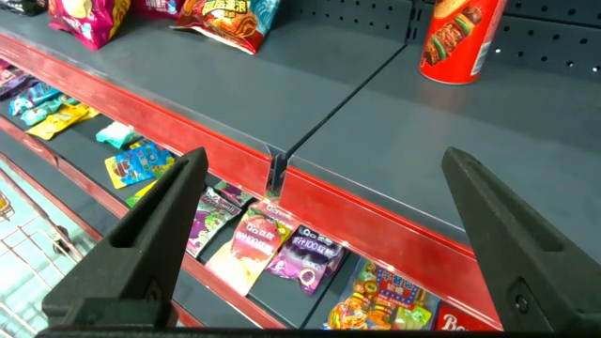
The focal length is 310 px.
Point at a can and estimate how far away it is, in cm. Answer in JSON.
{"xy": [466, 19], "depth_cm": 30.2}
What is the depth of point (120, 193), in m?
0.80
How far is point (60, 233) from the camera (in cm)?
119.3
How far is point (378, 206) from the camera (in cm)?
22.3
